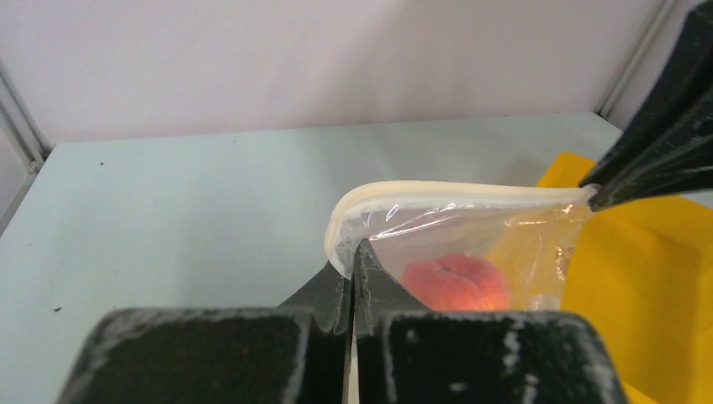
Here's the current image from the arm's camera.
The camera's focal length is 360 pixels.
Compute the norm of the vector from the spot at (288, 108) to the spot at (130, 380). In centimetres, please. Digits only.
67.4

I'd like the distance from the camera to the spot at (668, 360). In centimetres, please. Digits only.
38.6

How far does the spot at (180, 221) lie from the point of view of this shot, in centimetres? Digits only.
47.9

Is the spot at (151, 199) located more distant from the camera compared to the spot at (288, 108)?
no

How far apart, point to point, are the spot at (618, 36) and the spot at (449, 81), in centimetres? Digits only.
40.2

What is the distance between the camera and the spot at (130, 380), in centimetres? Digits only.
3.1

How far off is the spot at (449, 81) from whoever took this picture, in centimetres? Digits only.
72.9

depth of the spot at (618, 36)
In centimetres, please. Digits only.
77.9

